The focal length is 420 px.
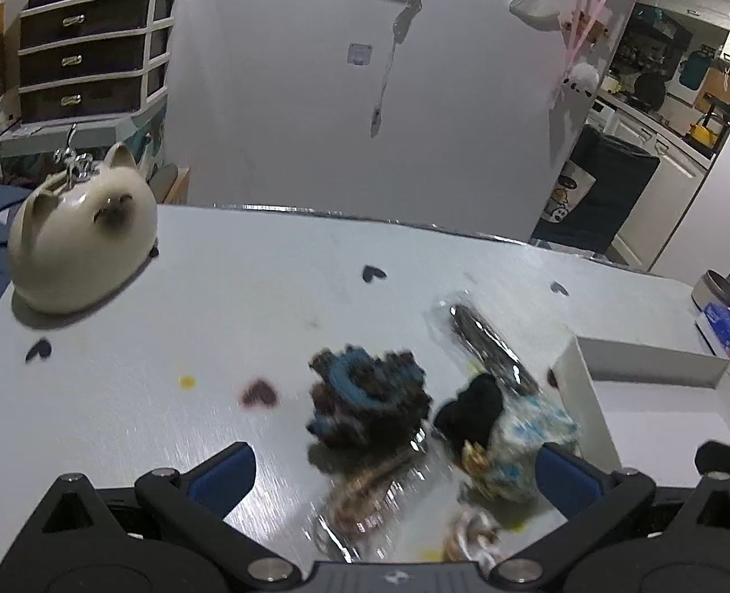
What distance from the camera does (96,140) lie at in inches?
27.17

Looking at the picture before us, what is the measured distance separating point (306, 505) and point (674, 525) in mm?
250

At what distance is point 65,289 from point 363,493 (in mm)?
315

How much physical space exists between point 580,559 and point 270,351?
1.075 feet

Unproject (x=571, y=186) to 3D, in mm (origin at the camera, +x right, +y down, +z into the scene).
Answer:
(675, -384, 1257)

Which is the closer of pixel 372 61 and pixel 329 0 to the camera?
pixel 329 0

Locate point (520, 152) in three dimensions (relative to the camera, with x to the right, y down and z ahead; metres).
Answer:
(0.445, -0.433, 1.135)

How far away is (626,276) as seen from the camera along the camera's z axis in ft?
2.015

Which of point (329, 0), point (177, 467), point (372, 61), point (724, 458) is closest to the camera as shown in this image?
point (724, 458)

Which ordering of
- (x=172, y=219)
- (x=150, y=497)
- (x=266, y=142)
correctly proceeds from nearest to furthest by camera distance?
1. (x=150, y=497)
2. (x=172, y=219)
3. (x=266, y=142)

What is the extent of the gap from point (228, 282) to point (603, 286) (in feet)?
1.705

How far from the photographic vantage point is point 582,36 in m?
0.858

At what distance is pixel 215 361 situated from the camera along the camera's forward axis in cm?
33.9

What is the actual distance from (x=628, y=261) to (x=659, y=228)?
303 mm

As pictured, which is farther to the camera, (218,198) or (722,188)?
(722,188)

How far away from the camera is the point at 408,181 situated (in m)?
1.176

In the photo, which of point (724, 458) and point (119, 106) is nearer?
point (724, 458)

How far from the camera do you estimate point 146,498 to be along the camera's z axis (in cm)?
7.5

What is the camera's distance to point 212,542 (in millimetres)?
61

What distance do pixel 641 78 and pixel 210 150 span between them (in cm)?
294.1

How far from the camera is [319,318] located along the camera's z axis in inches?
15.82

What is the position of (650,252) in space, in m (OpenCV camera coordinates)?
(1.554, -0.292, 1.943)

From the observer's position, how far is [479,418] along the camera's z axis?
0.952ft
